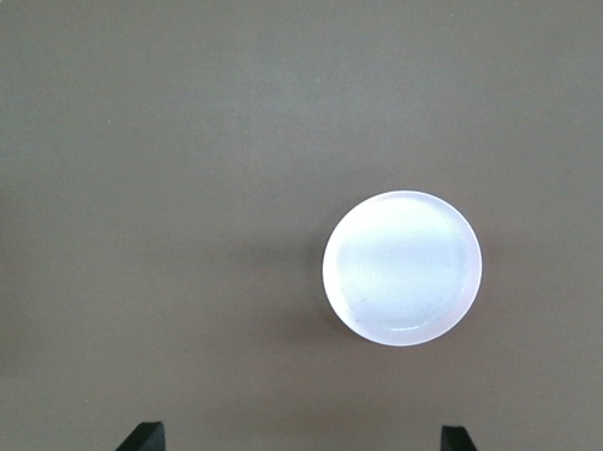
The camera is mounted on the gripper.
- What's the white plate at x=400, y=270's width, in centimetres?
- The white plate at x=400, y=270: about 18.5 centimetres.
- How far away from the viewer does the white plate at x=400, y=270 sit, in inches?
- Somewhere near 22.1 inches.
